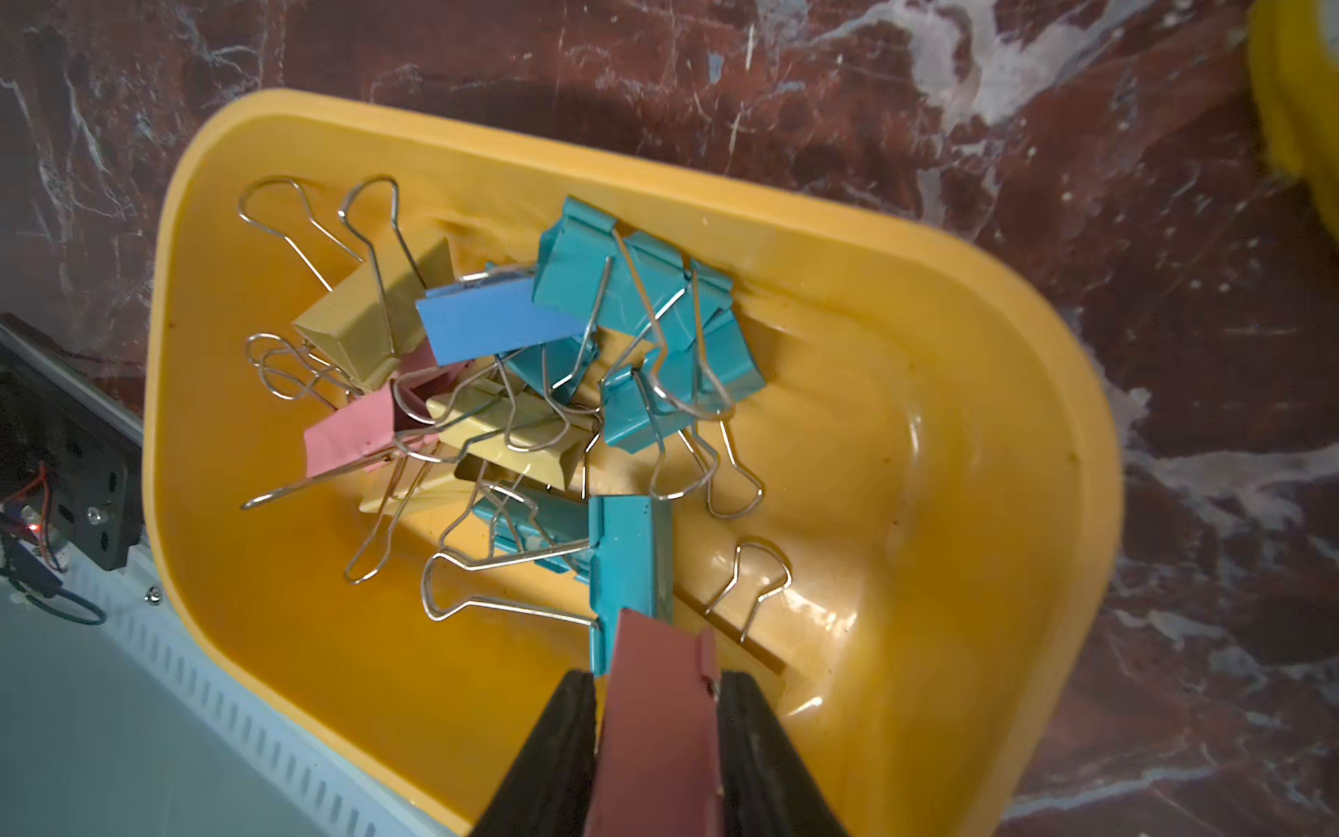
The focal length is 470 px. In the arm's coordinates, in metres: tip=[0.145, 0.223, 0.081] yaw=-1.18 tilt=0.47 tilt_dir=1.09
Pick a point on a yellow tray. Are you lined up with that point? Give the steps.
Yellow tray: pixel (927, 440)
Going straight down, the gripper lands at: (656, 689)
Gap right in the picture ≈ 0.060 m
Gap up in the picture ≈ 0.041 m
Picture right, in the arm's axes = (cos(yaw), sin(yaw)) = (cos(-1.18), sin(-1.18)) = (0.381, -0.925)
Picture up, in the arm's axes = (-sin(yaw), cos(yaw)) = (0.925, 0.381)
Move = gap right × picture right + gap up × picture up = 0.060 × (0.381, -0.925) + 0.041 × (0.925, 0.381) = (0.061, -0.040) m
New position = tip + move = (0.145, 0.223) + (0.061, -0.040) = (0.206, 0.183) m
Distance to move = √(0.061² + (-0.040)²) = 0.073 m
Lined up (within 0.02 m)? 0.073 ≥ 0.02, so no
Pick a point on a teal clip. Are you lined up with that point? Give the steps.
Teal clip: pixel (630, 431)
Going straight down, the gripper lands at: (656, 689)
Gap right in the picture ≈ -0.027 m
Gap up in the picture ≈ 0.042 m
Picture right, in the arm's axes = (cos(yaw), sin(yaw)) = (cos(-1.18), sin(-1.18)) = (0.381, -0.925)
Picture up, in the arm's axes = (-sin(yaw), cos(yaw)) = (0.925, 0.381)
Move = gap right × picture right + gap up × picture up = -0.027 × (0.381, -0.925) + 0.042 × (0.925, 0.381) = (0.029, 0.041) m
New position = tip + move = (0.145, 0.223) + (0.029, 0.041) = (0.174, 0.264) m
Distance to move = √(0.029² + 0.041²) = 0.050 m
Lined up (within 0.02 m)? 0.050 ≥ 0.02, so no
